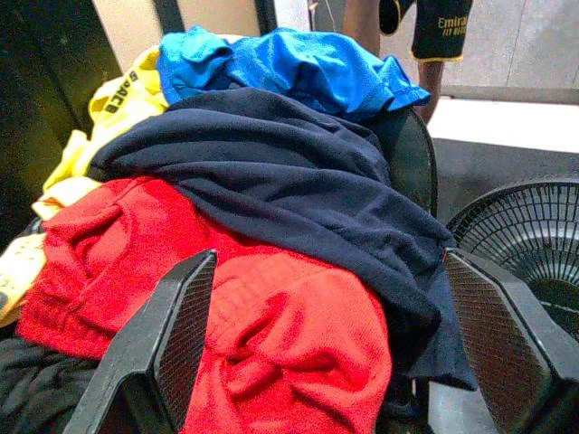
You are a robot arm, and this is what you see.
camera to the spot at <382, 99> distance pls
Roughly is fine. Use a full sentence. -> Looking through the camera, the spot at <382, 99> is about 371 millimetres away.
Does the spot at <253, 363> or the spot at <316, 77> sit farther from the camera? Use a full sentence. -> Comparing the spot at <253, 363> with the spot at <316, 77>, the object at greater depth is the spot at <316, 77>.
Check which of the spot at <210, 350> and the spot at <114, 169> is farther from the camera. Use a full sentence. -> For the spot at <210, 350> versus the spot at <114, 169>, the deeper object is the spot at <114, 169>.
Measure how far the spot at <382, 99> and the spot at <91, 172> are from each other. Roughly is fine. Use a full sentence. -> A string stretched from the spot at <382, 99> to the spot at <91, 172> would measure 312 millimetres.
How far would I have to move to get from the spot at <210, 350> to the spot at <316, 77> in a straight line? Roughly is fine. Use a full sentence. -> The estimated distance from the spot at <316, 77> to the spot at <210, 350> is 281 millimetres.
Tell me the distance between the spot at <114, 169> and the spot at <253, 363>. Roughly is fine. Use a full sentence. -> The spot at <114, 169> and the spot at <253, 363> sit about 254 millimetres from each other.
